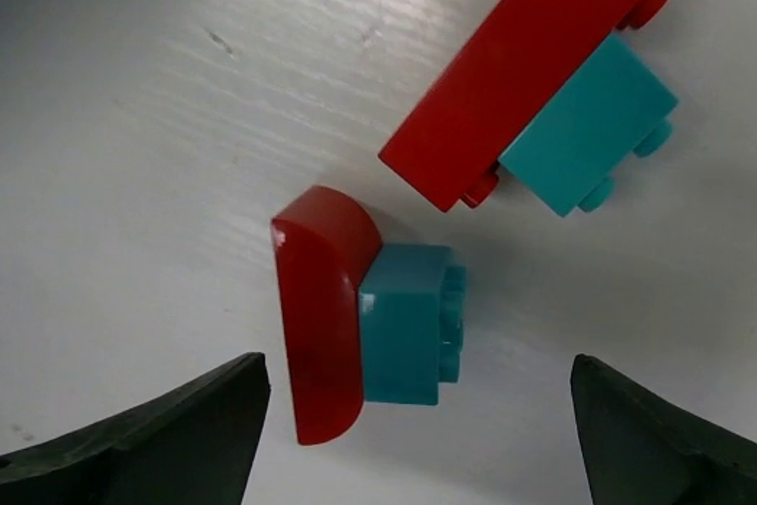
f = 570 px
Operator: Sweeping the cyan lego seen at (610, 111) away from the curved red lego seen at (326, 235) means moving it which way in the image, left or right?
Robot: Right.
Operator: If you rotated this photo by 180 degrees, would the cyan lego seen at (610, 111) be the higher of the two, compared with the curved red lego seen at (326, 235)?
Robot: No.
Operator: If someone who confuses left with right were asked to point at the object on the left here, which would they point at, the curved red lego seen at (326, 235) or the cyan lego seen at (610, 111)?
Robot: The cyan lego.
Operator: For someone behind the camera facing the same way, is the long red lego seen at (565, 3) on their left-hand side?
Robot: No.
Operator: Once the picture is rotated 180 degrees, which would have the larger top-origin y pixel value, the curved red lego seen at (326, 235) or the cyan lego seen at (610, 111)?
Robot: The cyan lego.
